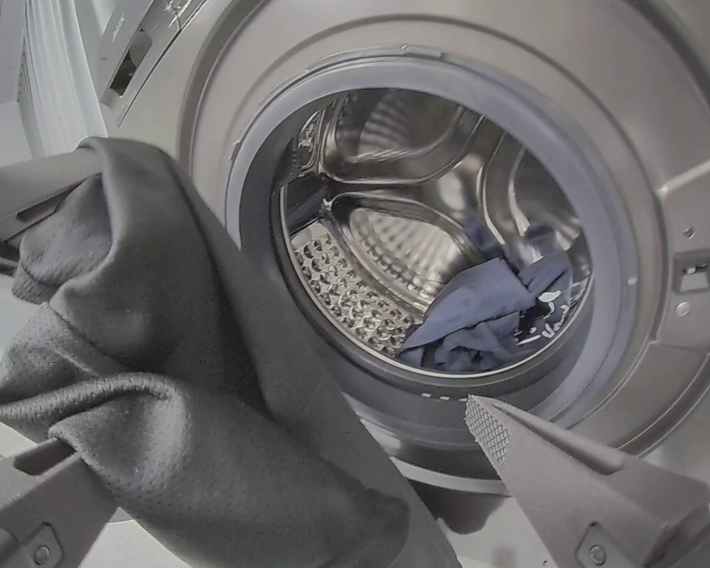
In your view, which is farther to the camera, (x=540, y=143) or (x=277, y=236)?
(x=277, y=236)

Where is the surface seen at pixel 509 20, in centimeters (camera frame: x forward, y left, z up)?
(10.6, -7.4, 11.4)

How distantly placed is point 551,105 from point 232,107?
0.218 meters

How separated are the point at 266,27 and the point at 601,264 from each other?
0.791 ft

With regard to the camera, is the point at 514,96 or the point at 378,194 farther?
the point at 378,194

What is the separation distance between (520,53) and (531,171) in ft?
1.022

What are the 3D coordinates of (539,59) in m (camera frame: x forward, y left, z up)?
(0.111, -0.087, 0.096)

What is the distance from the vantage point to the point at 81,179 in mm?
91

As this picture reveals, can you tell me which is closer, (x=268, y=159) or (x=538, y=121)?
(x=538, y=121)

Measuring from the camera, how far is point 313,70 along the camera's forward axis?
0.161 m

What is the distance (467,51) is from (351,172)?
404 millimetres

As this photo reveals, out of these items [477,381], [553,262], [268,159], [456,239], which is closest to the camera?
[268,159]

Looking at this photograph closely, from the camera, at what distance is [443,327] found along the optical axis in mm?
382

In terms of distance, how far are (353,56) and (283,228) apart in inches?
8.97

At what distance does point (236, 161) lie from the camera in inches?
9.01

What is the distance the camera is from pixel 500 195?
39.9cm

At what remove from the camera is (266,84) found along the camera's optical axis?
0.188 metres

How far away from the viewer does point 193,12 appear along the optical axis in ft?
0.532

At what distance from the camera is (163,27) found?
180 millimetres

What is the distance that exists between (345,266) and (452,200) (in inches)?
8.92

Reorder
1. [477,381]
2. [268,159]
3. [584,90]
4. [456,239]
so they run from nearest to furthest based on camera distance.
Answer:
[584,90], [268,159], [477,381], [456,239]

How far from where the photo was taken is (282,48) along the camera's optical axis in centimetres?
16.7

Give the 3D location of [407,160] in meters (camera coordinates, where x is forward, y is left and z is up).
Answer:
(0.447, -0.082, 0.182)
